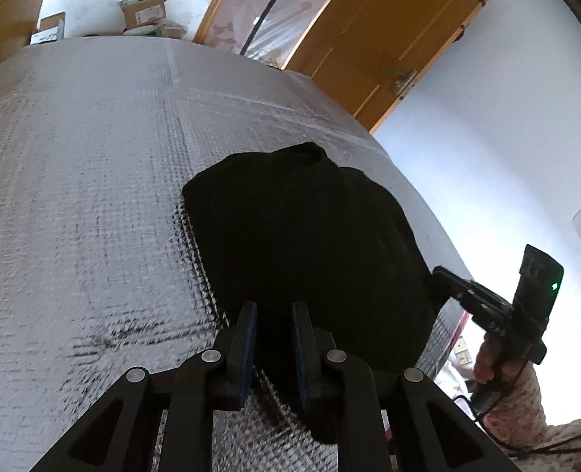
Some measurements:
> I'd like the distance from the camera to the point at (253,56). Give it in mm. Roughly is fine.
1577
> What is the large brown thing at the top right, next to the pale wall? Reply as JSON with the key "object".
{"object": "wooden door"}
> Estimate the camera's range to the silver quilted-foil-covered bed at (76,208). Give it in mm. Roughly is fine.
126
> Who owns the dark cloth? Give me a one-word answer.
Unknown
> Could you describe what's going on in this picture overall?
A dark piece of cloth lies on a wide, grey surface with a fine pattern, with black gripper fingers reaching in from the bottom. On the right, a person's hand holds another black device whose tip is at the edge of the cloth. A brown wooden door, a pale wall and some boxes are visible in the background.
